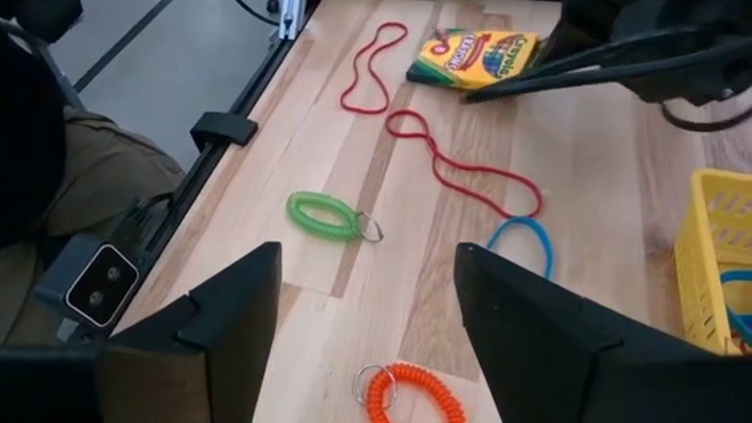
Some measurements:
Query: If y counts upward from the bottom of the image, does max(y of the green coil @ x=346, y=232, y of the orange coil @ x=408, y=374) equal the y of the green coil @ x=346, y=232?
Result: yes
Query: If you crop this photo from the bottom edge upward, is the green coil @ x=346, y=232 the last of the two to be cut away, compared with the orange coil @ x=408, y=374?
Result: yes
